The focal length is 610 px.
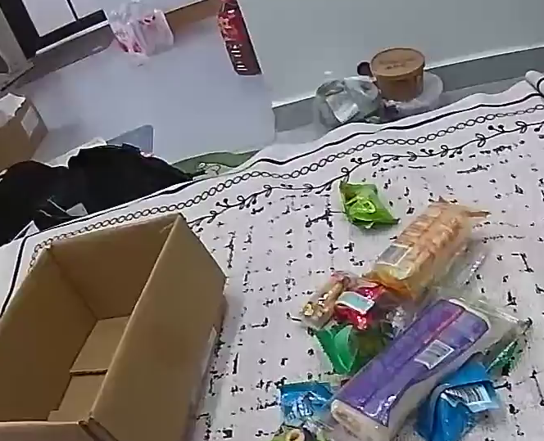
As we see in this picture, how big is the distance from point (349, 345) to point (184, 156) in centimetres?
139.8

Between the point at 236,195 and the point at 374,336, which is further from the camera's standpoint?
the point at 236,195

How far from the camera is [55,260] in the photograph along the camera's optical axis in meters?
0.534

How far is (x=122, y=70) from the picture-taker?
8.227 ft

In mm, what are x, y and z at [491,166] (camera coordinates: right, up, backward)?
(199, 53, -534)

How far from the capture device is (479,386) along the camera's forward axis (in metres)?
0.346

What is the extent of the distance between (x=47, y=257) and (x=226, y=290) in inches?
6.55

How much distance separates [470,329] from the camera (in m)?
0.365

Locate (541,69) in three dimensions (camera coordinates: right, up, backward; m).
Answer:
(0.705, 0.430, -1.503)

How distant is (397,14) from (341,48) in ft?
0.561

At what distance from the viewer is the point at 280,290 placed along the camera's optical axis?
517 millimetres

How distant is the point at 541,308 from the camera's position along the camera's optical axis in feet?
1.272

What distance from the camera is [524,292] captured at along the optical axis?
15.91 inches

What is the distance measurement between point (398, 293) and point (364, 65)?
4.055ft

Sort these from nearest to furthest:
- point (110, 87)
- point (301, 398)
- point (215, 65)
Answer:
point (301, 398) → point (215, 65) → point (110, 87)

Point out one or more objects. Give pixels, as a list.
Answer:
- box (92, 362)

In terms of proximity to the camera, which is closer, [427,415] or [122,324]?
[427,415]

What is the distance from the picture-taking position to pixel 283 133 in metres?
1.646
